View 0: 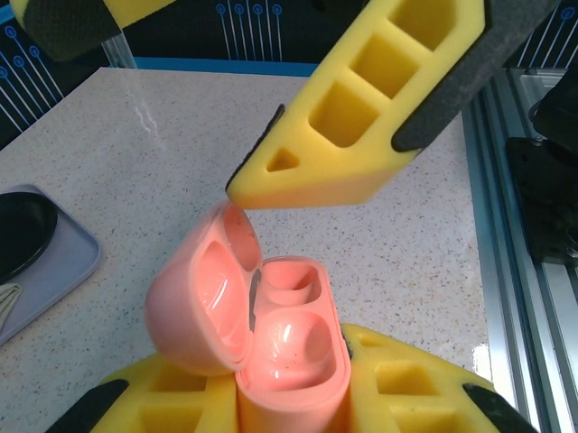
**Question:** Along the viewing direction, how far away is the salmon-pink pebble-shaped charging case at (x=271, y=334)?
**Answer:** 7.3 cm

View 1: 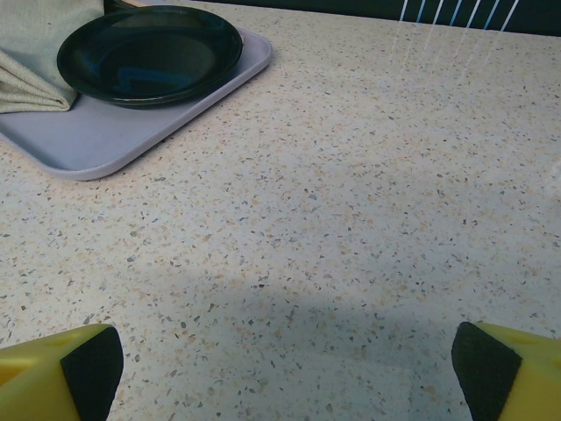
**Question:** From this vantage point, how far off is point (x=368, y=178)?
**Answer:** 23.0 cm

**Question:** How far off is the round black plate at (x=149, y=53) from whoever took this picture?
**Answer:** 29.9 cm

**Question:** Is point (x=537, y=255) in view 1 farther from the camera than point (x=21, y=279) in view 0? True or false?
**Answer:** false

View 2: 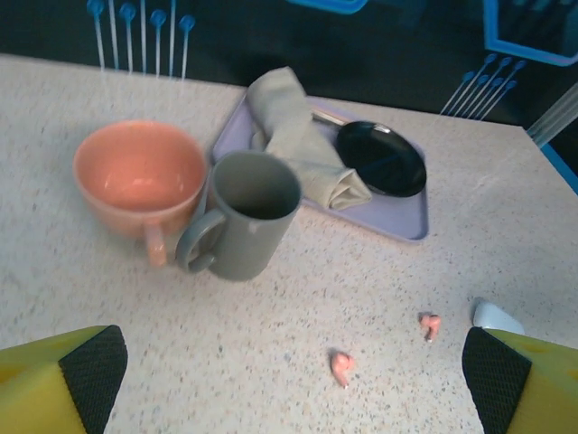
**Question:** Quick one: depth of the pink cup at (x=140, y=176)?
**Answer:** 37.1 cm

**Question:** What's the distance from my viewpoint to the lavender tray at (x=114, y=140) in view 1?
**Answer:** 24.5 cm

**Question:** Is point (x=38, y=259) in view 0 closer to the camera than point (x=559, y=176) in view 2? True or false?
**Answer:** true

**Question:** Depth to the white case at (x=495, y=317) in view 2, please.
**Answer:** 41.0 cm

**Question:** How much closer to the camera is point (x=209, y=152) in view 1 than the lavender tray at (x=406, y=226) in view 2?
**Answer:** 23.9 cm

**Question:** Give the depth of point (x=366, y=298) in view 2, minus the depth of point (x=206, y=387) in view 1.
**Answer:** 24.9 cm

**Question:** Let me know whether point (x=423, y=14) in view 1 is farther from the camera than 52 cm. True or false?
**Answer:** false

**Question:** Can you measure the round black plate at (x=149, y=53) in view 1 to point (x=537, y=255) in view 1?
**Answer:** 32.8 cm

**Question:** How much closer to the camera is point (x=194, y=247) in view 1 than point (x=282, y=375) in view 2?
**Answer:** 12.9 cm

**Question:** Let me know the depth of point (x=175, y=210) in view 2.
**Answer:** 30.5 cm

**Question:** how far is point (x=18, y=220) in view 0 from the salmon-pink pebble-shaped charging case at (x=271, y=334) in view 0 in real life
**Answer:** 48.7 cm

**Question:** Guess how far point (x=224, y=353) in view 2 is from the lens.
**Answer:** 32.0 cm

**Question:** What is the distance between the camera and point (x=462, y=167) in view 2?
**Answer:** 61.6 cm

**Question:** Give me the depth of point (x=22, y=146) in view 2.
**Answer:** 38.6 cm

